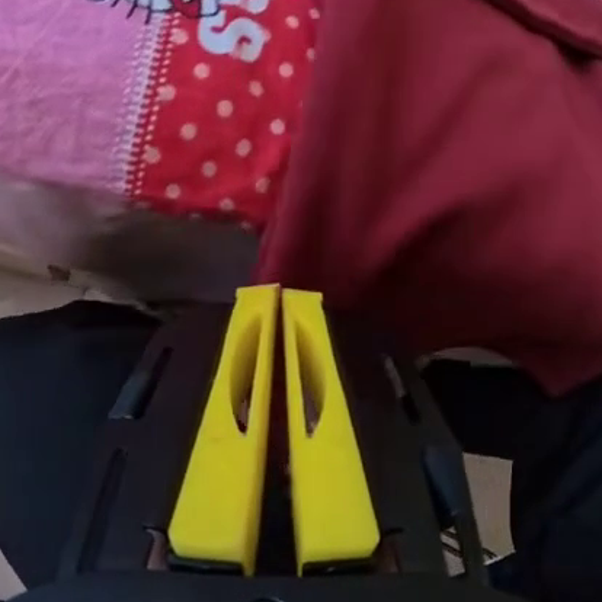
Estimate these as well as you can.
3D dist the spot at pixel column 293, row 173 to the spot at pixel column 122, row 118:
8.2 cm
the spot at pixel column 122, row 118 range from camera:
16.1 cm
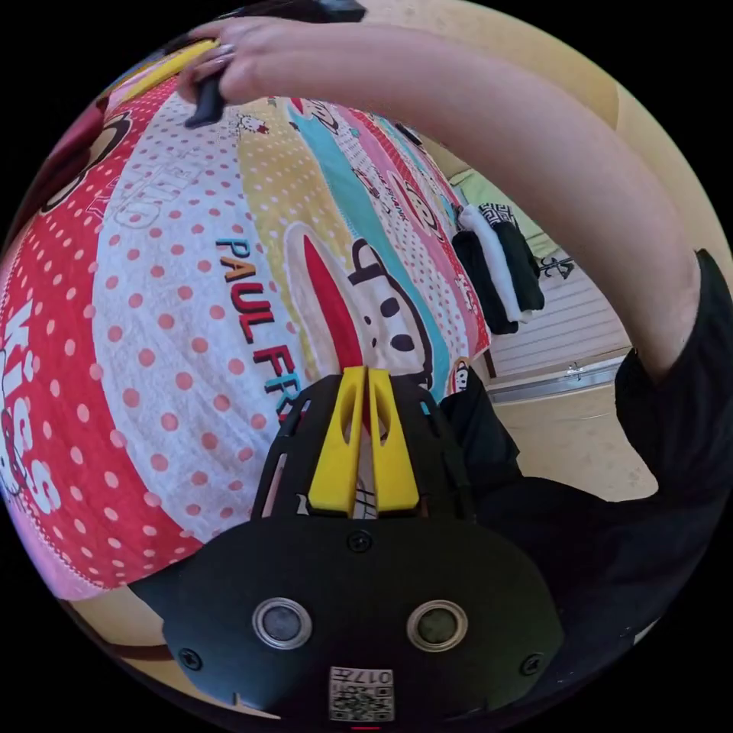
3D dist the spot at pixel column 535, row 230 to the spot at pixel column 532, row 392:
145.4 cm
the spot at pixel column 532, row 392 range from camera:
156.0 cm
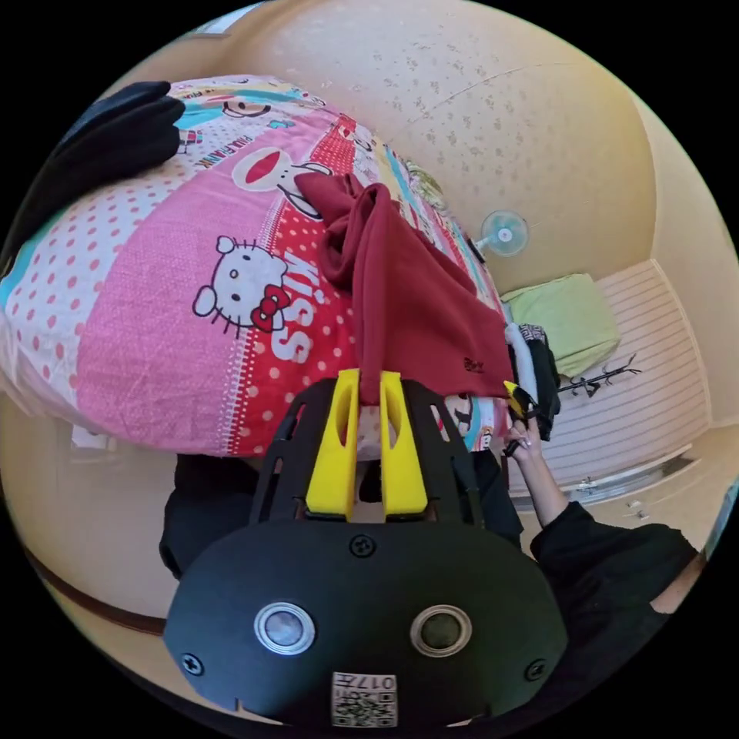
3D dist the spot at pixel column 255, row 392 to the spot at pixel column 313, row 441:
7.9 cm
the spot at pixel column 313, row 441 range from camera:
8.0 cm
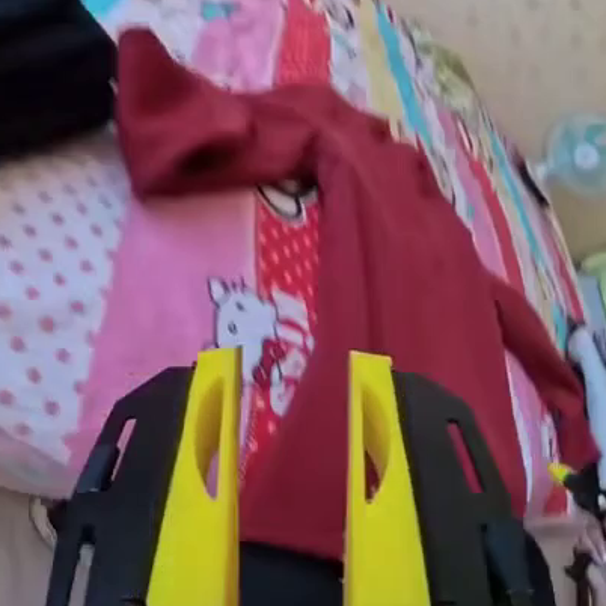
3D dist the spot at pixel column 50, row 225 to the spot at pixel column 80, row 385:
10.7 cm
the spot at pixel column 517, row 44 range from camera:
136.7 cm
